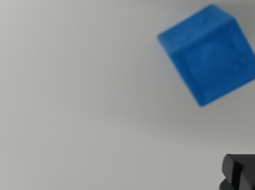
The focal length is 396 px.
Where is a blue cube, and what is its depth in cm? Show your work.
Position in the image: (211, 56)
Edge pixels: (189, 17), (233, 90)
Span in pixels = sqrt((233 - 189)^2 + (90 - 17)^2) = 85 px
Real span: about 7.0 cm
Depth = focal length * real span / span in pixels = 396 * 7.0 / 85 = 32.6 cm
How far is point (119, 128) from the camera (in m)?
0.376
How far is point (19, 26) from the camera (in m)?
0.348
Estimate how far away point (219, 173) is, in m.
0.388
